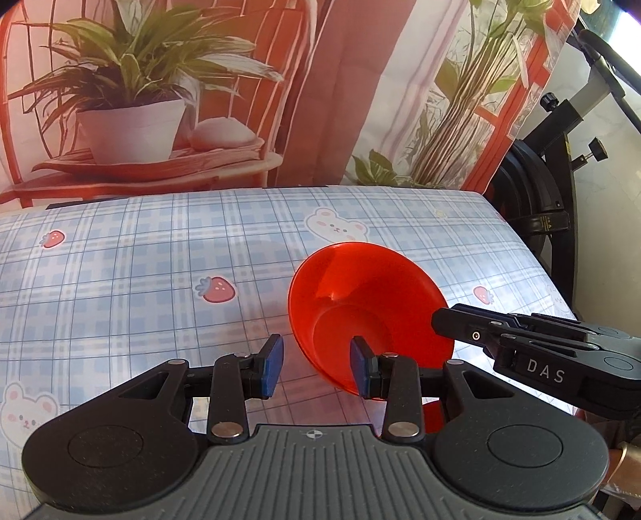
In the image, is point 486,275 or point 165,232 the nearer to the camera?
point 165,232

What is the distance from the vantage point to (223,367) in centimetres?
9.1

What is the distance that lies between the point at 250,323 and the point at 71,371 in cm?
14.5

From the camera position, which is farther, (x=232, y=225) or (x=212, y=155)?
(x=212, y=155)

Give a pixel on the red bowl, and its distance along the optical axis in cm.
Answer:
(367, 316), 22.6 cm

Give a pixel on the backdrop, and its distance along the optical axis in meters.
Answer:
(320, 88), 0.350 meters

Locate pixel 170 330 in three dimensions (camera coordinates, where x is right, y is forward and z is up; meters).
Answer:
(-0.103, 0.195, -0.043)

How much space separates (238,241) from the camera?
26.3 cm

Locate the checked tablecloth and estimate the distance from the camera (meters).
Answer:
(140,272), 0.216 meters

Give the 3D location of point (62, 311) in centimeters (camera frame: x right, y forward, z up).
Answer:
(-19.9, 17.3, -3.3)

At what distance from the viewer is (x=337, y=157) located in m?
0.462

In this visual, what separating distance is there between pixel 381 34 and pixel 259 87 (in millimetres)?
177

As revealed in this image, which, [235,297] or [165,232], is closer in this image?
[235,297]

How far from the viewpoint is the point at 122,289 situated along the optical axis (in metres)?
0.203

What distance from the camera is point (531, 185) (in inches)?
22.94

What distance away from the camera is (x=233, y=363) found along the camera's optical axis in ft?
0.308

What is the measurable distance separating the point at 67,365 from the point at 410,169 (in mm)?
582

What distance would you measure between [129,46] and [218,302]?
296 millimetres

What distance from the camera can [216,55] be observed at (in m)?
0.263

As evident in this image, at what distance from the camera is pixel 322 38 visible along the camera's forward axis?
0.284 meters
